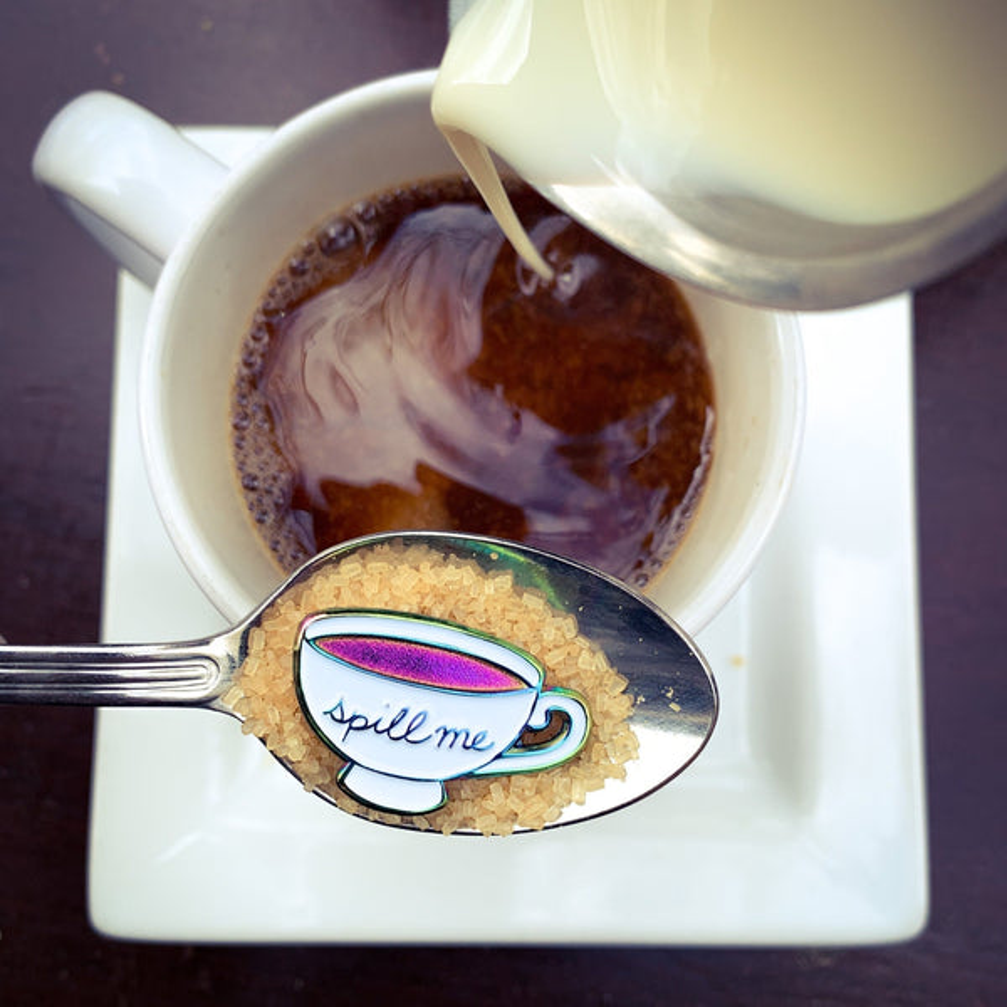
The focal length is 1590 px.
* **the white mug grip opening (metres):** 0.07
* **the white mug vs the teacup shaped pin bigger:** white mug
